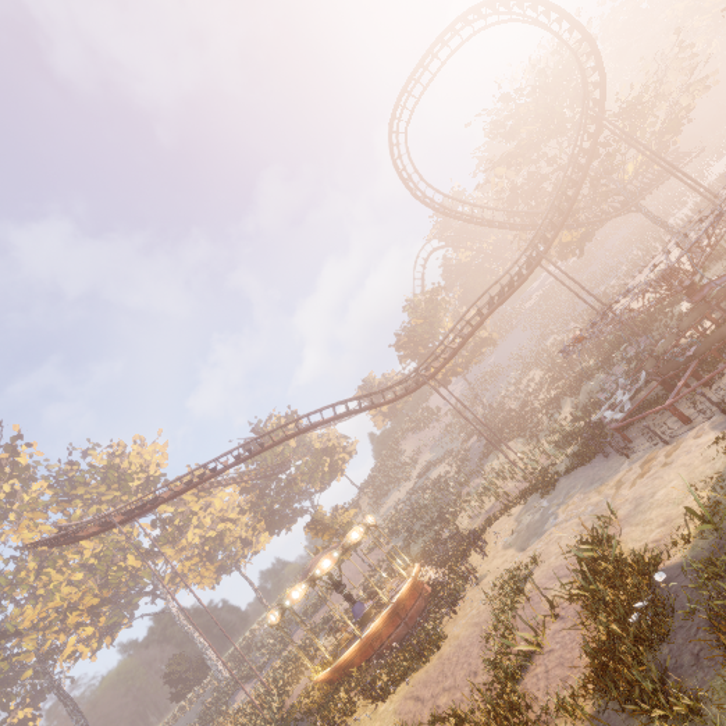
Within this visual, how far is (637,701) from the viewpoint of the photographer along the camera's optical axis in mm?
6286

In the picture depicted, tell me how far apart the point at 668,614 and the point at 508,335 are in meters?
72.8

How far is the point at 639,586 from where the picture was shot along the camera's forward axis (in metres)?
8.19

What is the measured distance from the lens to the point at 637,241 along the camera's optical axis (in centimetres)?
5690

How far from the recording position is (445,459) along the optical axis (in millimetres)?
51418

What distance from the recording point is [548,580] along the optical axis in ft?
40.0

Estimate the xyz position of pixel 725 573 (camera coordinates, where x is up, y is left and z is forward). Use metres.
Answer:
(-3.50, -5.99, 7.05)

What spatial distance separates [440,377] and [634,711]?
150 ft

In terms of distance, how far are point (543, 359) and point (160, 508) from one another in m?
45.9

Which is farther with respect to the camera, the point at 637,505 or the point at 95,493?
the point at 95,493

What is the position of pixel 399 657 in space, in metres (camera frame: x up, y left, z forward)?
(-11.80, -1.49, 16.92)

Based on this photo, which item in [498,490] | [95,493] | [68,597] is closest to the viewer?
[498,490]

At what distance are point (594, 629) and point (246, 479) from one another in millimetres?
47006

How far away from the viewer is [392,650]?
19549mm

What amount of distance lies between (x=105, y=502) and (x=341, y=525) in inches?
1212

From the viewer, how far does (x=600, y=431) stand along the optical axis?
20.5 meters

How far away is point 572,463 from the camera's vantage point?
785 inches

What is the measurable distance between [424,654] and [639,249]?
175 feet

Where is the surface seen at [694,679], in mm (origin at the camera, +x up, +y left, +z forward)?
(-4422, -4626, 5845)

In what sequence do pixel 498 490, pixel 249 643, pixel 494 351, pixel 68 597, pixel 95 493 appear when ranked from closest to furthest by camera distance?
pixel 498 490, pixel 68 597, pixel 95 493, pixel 249 643, pixel 494 351

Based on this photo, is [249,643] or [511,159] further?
[249,643]

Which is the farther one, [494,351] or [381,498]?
[494,351]

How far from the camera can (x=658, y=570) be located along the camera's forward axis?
8.48m
